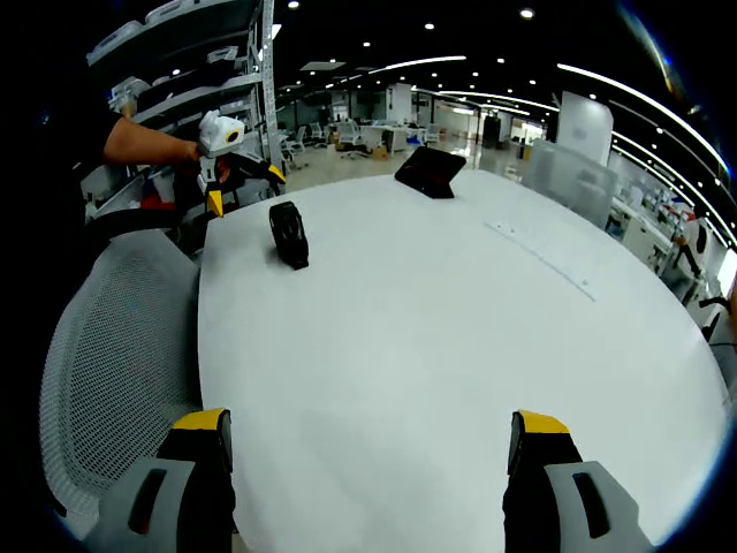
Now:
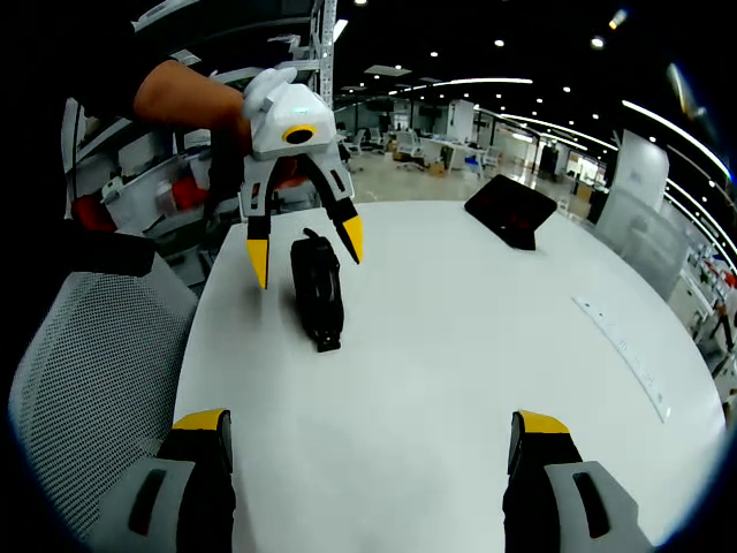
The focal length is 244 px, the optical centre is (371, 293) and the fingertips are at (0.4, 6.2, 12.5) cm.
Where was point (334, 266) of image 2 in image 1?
[298, 214]
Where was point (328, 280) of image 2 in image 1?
[296, 222]
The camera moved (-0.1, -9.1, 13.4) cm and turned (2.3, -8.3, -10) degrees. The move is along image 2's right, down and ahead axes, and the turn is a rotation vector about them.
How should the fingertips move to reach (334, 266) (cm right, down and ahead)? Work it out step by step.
Match in image 1: (298, 214)
Lens distortion: too large to triangulate
Estimated depth ≈ 23.7 cm
Right of the camera = (x − centre x) × depth / focal length = (334 − 371) × 23.7 / 244 = -3.6 cm
Down from the camera = (y − centre y) × depth / focal length = (266 − 293) × 23.7 / 244 = -2.6 cm
From the fingertips = (right, down, depth) − fingertips = (-3.6, -2.6, 23.7) − (0.4, 6.2, 12.5) = (-4.0, -8.8, 11.2) cm
Between the fingers? no
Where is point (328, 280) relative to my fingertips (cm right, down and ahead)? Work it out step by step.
Match in image 1: (296, 222)
Lens distortion: too large to triangulate
Estimated depth ≈ 23.4 cm
Right of the camera = (x − centre x) × depth / focal length = (328 − 371) × 23.4 / 244 = -4.1 cm
Down from the camera = (y − centre y) × depth / focal length = (280 − 293) × 23.4 / 244 = -1.2 cm
From the fingertips = (right, down, depth) − fingertips = (-4.1, -1.2, 23.4) − (0.4, 6.2, 12.5) = (-4.5, -7.4, 10.9) cm
Between the fingers? no
